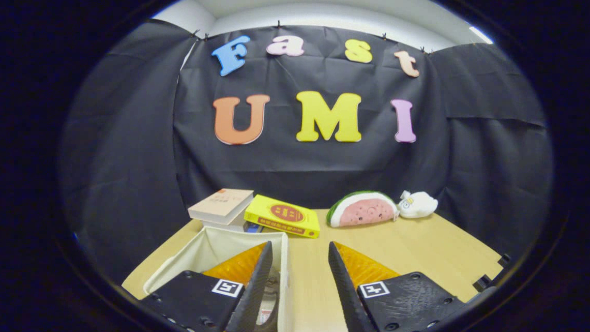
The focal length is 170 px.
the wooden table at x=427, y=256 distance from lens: 304 mm.
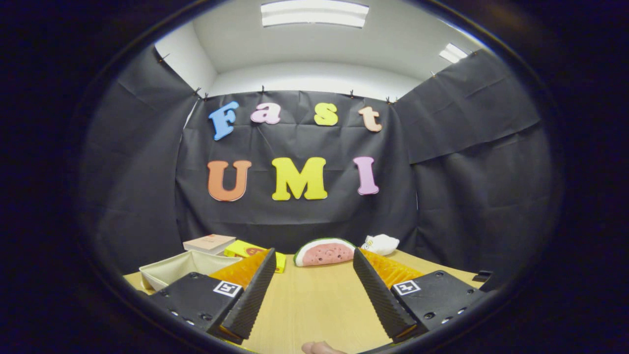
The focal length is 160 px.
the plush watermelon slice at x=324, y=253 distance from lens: 629 mm.
